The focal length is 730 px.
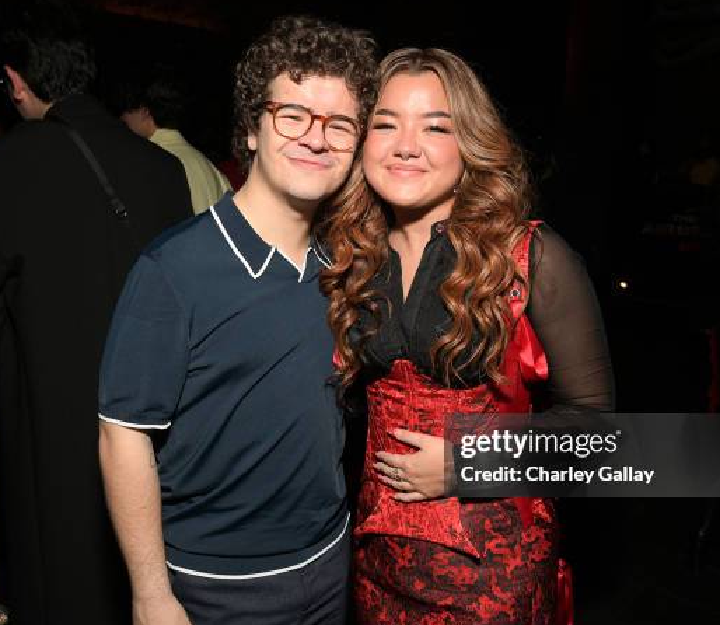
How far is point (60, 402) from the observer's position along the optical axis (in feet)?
6.55

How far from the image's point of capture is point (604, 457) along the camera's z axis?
1.76 meters

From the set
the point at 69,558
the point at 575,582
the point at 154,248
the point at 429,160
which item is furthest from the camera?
the point at 575,582

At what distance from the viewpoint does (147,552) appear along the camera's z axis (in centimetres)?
140

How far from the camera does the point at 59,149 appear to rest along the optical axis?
200 centimetres

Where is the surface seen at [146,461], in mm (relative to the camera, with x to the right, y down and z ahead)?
(-409, 286, 1389)

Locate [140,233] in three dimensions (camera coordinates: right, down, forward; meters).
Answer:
(-0.63, -0.23, 2.09)

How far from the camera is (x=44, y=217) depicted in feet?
6.35

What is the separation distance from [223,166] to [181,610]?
11.9 ft

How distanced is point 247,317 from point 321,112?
1.53ft

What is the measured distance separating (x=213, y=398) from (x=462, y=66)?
3.10 ft

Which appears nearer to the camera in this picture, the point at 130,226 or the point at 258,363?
the point at 258,363

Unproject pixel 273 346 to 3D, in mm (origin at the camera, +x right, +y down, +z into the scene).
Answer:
(-173, 69, 1460)

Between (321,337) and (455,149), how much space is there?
0.55 m

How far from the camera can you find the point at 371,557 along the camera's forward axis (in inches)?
69.3

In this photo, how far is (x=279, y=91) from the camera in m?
1.55

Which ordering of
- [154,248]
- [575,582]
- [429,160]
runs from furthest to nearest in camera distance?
[575,582]
[429,160]
[154,248]

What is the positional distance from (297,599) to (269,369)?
0.51 m

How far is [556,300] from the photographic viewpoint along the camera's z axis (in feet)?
5.24

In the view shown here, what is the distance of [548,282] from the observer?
5.25ft

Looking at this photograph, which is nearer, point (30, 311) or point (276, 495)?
point (276, 495)

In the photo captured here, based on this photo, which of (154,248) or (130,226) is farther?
(130,226)

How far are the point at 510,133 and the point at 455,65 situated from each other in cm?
23
